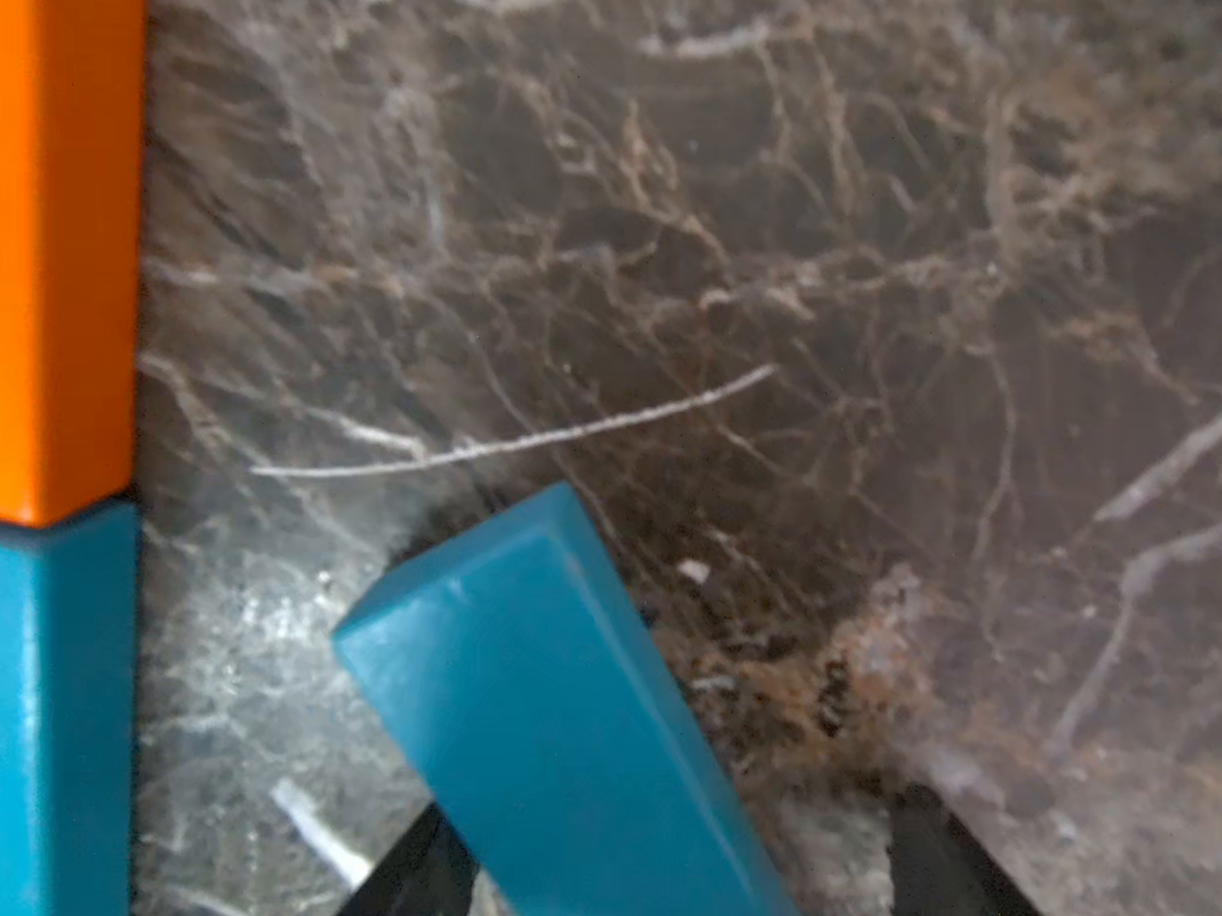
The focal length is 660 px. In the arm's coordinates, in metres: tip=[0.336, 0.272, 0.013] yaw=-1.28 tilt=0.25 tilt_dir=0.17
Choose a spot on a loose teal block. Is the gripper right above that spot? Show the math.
Loose teal block: at (559, 735)
Where the gripper would land: (683, 825)
Error right in the image ≈ -0.014 m
Error up in the image ≈ 0.025 m
Image right, in the arm's axes = (cos(yaw), sin(yaw)) = (cos(-1.28), sin(-1.28)) = (0.287, -0.958)
Image up, in the arm's axes = (-sin(yaw), cos(yaw)) = (0.958, 0.287)
Move = error right × image right + error up × image up = -0.014 × (0.287, -0.958) + 0.025 × (0.958, 0.287) = (0.020, 0.021) m
Target = tip + move = (0.336, 0.272) + (0.020, 0.021) = (0.356, 0.293) m
Distance to move = √(0.020² + 0.021²) = 0.029 m
Lined up (within 0.02 m)? 0.029 ≥ 0.02, so no
